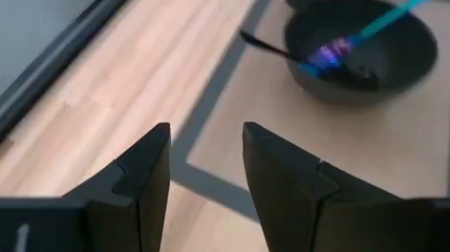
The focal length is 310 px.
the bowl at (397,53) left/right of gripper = right
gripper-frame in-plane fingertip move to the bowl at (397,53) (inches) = right: 9.3, then down: 1.2
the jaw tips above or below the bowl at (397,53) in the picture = below
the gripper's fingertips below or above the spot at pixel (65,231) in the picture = above
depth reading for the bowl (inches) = 13.7
